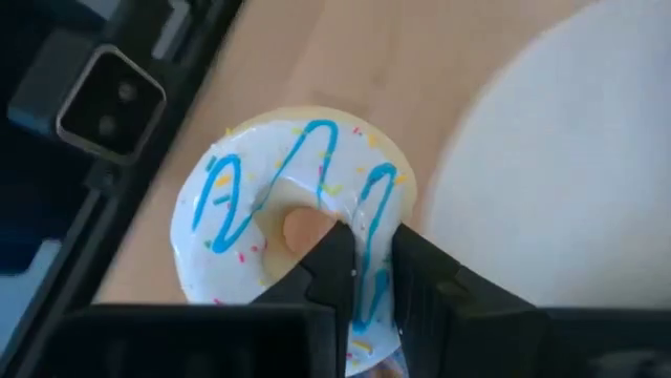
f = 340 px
Q: Which is nearer to the camera, would you say: the white-iced donut at (x=294, y=210) or the surface at (x=165, y=259)?
A: the white-iced donut at (x=294, y=210)
Q: Is it the case that the surface at (x=558, y=34) is closer to the camera than the white donut at (x=373, y=227)?
A: no
Q: How far does the surface at (x=626, y=150) lie from the point of view of this shot? Round it.
A: 6 in
